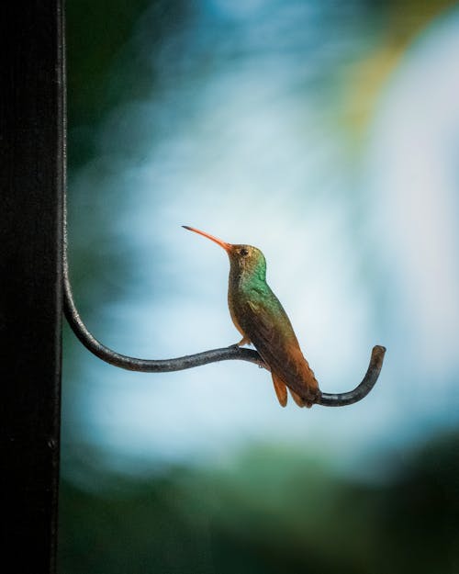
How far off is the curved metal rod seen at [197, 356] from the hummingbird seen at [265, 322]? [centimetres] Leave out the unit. 10.3
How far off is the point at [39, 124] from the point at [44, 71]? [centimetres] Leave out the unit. 2.0
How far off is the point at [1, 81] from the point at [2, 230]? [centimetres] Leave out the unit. 5.6
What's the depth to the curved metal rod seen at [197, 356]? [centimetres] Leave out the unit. 46.1
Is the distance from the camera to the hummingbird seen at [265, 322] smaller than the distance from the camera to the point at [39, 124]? nope
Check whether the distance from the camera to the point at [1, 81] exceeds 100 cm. nope
